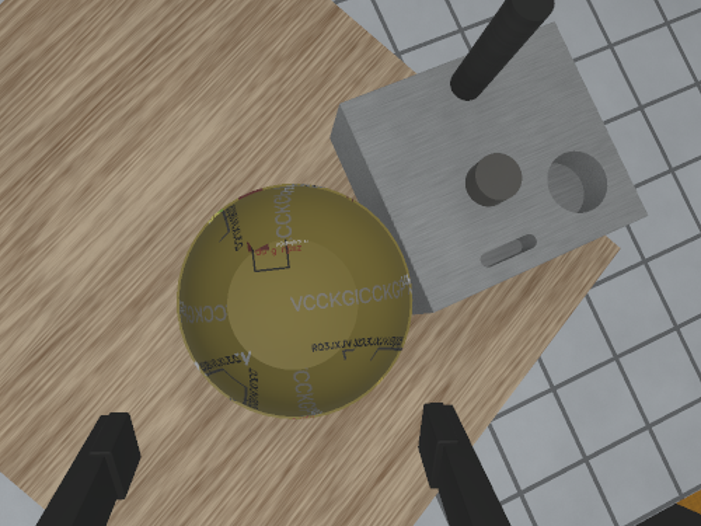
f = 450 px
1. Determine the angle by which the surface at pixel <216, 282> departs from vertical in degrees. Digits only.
36
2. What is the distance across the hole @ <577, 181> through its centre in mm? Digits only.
36
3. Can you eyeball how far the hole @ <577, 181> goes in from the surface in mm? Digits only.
19
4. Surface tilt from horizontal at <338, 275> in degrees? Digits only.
0
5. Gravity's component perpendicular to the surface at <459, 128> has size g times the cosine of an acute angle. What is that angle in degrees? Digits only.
0
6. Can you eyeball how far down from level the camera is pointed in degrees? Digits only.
77
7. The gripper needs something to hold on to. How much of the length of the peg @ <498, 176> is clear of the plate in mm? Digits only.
13
